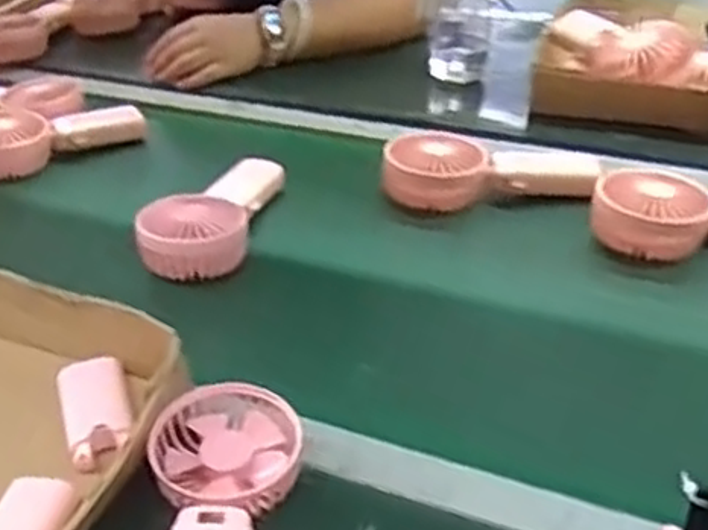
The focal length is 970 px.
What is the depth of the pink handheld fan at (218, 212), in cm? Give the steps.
Opposite edges: (137, 251), (285, 181)
True size ≈ 13.9 cm
Apparent size = √((285 - 137)² + (251 - 181)²) = 164 px
Depth = focal length · true size / apparent size = 970 · 13.9 / 164 = 82.2 cm
